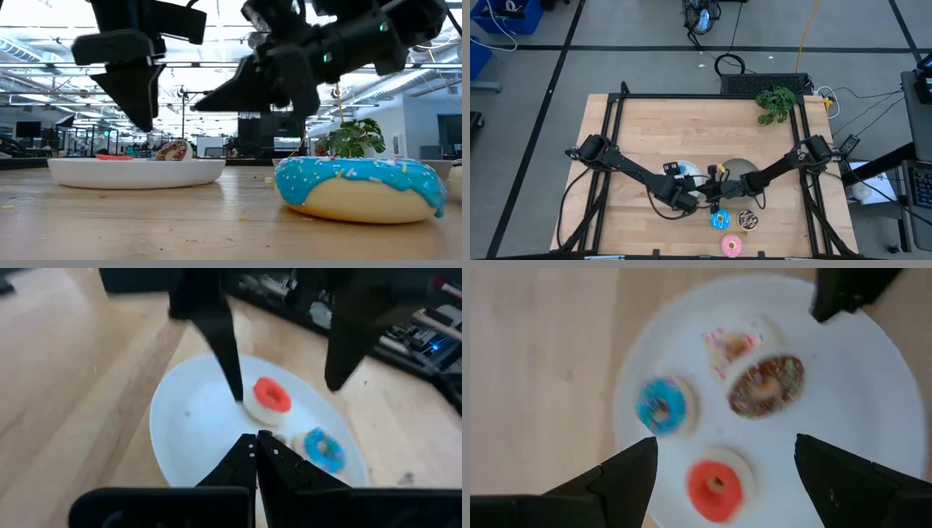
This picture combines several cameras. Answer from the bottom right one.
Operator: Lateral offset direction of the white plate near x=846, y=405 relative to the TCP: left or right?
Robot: Right
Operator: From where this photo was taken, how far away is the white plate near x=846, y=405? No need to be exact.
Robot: 5 inches
